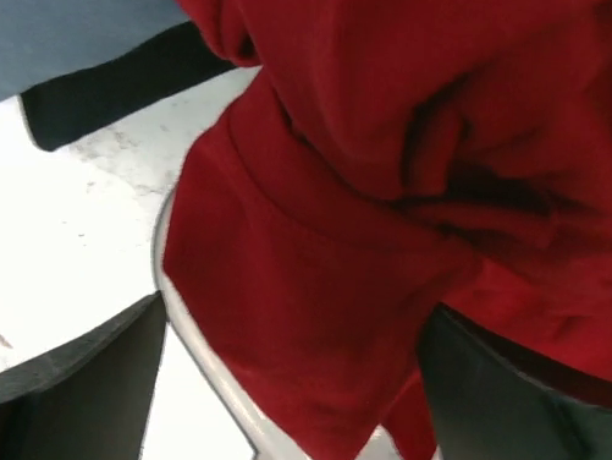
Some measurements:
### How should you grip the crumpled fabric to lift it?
Pinch a raised fold gently

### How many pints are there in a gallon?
There are eight pints in a gallon.

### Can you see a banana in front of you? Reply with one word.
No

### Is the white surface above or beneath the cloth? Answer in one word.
Beneath

### Work out how far the worktop at <16, 239> is from the camera's viewpoint. Answer in a sentence.
Looking through the camera, the worktop at <16, 239> is about 26.8 cm away.

